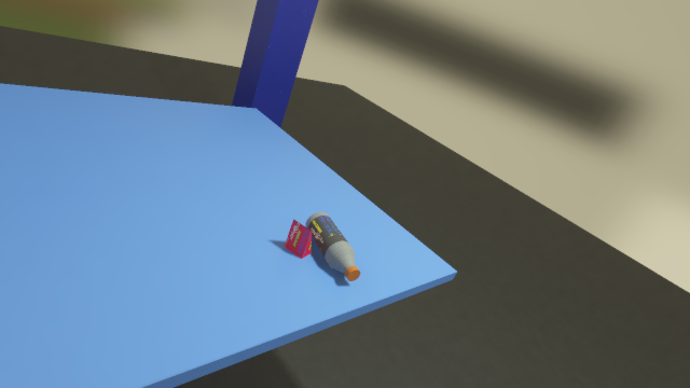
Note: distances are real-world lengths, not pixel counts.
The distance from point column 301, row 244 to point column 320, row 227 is 2.6 in.
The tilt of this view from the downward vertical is 66 degrees.
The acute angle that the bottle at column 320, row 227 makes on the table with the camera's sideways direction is 62 degrees.
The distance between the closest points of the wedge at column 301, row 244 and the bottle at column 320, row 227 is 0.7 in.
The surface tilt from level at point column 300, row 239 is 90 degrees.
